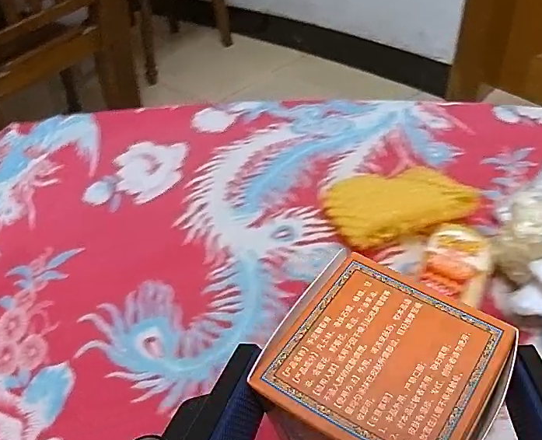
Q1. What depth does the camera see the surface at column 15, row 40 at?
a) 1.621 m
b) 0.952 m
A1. b

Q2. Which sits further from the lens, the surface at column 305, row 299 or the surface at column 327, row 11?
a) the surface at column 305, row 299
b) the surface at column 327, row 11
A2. b

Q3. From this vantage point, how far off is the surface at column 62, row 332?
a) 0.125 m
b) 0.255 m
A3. b

